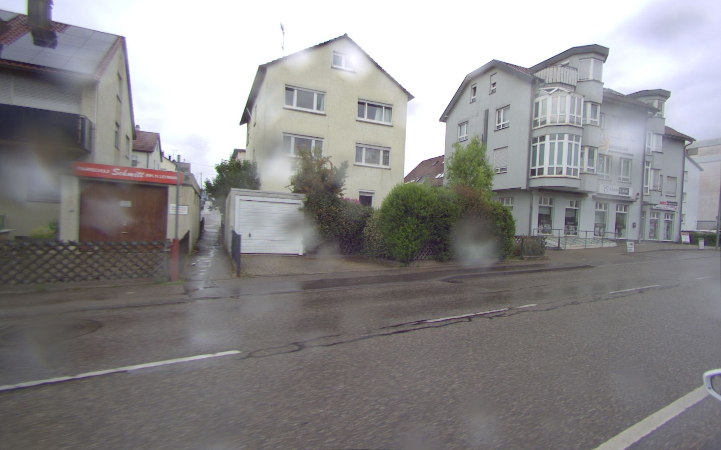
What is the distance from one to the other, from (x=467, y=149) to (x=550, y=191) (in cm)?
877

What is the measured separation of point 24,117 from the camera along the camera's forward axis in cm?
1345

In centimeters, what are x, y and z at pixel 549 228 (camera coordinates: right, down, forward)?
(1250, 6, 2483)

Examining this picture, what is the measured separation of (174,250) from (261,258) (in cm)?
398

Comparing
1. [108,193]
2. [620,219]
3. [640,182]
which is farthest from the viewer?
[640,182]

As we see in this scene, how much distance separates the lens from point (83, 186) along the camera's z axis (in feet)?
38.8

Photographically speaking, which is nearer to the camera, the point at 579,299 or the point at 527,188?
the point at 579,299

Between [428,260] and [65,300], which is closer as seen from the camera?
[65,300]

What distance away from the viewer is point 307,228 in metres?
14.7

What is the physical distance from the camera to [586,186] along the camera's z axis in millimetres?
24090

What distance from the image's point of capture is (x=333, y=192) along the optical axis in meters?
15.6

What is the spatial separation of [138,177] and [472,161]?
15.4 m

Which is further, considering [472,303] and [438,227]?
[472,303]

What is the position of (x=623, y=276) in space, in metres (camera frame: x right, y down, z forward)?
(7.95, 1.44, 11.29)

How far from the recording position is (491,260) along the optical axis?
558 inches

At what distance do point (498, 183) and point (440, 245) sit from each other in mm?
14522

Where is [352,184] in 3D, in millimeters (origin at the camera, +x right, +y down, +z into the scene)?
(-675, -2581, 23023)

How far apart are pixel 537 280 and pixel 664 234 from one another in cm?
3335

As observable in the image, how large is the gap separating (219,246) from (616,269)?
1605 cm

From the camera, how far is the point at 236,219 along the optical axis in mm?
13899

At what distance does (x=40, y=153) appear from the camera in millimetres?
14726

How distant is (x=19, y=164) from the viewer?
1442 centimetres

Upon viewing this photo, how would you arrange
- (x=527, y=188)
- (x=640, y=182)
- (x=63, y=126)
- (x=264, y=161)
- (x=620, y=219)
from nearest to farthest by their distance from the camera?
(x=63, y=126), (x=264, y=161), (x=527, y=188), (x=620, y=219), (x=640, y=182)
